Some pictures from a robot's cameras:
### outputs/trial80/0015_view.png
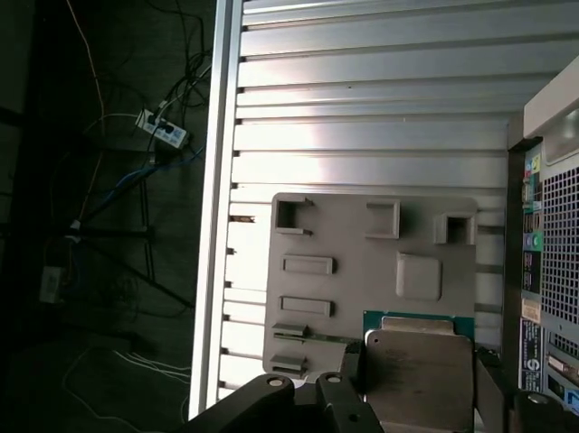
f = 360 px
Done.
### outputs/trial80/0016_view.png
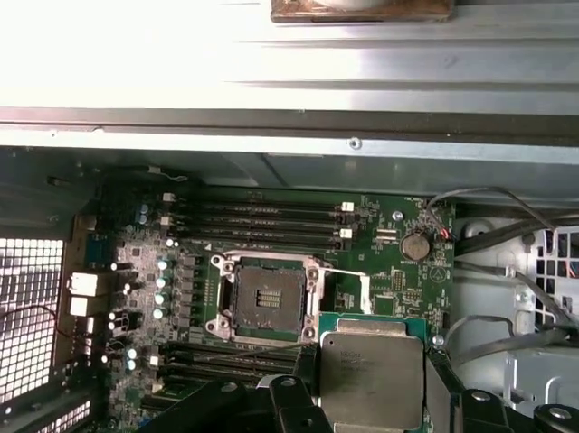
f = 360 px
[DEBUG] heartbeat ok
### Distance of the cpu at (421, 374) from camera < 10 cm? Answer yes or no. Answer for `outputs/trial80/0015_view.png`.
No.

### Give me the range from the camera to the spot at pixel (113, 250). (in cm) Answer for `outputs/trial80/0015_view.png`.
Approximately 126.5 cm.

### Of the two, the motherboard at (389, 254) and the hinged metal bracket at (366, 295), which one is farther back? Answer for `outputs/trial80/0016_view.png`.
Looks like the motherboard.

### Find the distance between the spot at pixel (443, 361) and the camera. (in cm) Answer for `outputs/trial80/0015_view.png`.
I'd estimate 14.4 cm.

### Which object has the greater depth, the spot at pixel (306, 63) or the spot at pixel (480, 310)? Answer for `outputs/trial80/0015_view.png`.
The spot at pixel (306, 63) is the farther one.

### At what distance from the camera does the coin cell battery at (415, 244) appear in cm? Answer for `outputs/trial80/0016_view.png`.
The coin cell battery at (415, 244) sits about 26.9 cm away.

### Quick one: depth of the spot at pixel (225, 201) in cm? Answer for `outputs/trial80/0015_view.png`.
Approximately 41.2 cm.

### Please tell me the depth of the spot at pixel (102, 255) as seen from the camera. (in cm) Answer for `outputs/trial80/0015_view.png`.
It's about 127.6 cm away.

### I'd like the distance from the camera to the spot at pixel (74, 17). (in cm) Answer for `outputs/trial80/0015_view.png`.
Roughly 136.8 cm from the viewpoint.

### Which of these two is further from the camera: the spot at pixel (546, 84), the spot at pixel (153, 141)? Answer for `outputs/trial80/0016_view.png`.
The spot at pixel (546, 84) is further.

